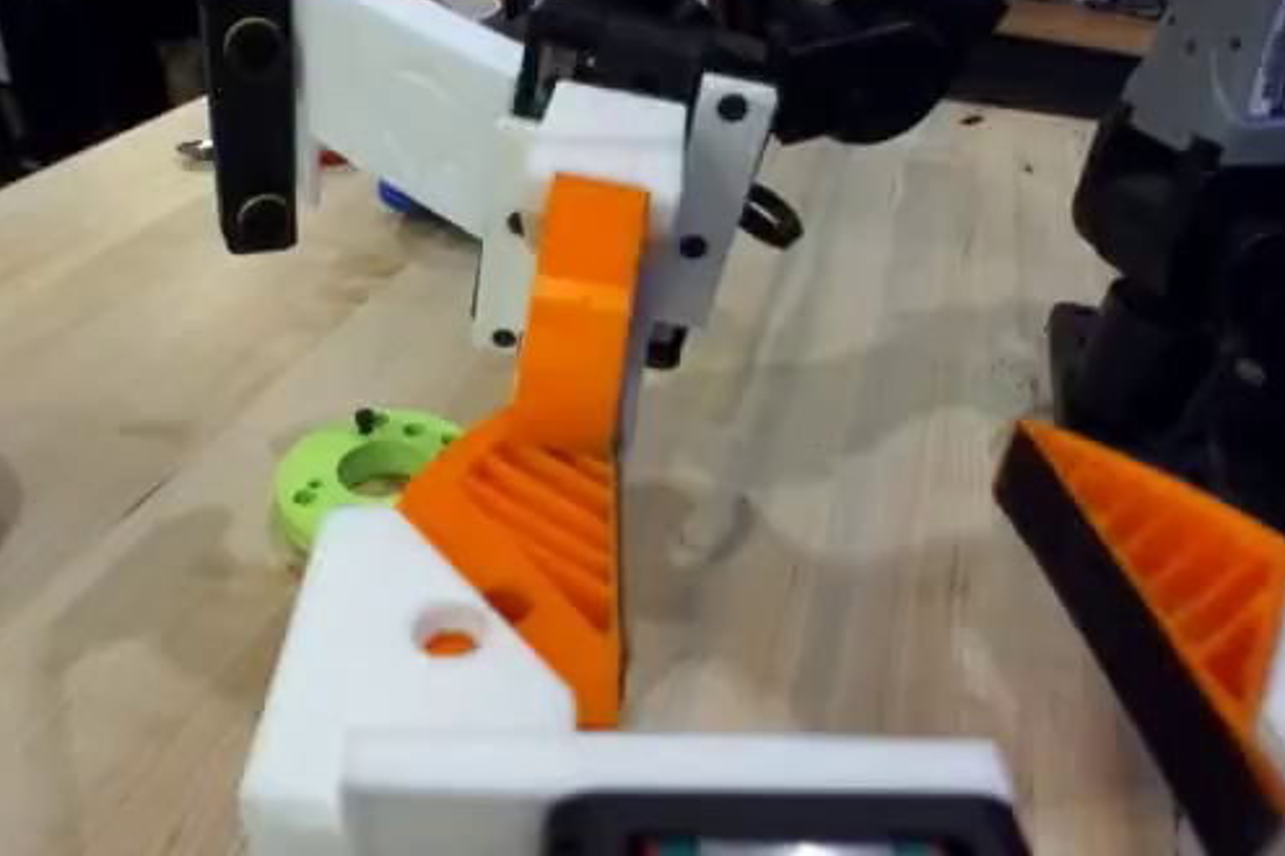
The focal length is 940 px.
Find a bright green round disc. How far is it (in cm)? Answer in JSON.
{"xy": [349, 465], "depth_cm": 41.2}
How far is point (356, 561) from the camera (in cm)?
14.4
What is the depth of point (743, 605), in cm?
37.4
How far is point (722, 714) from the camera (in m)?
0.33
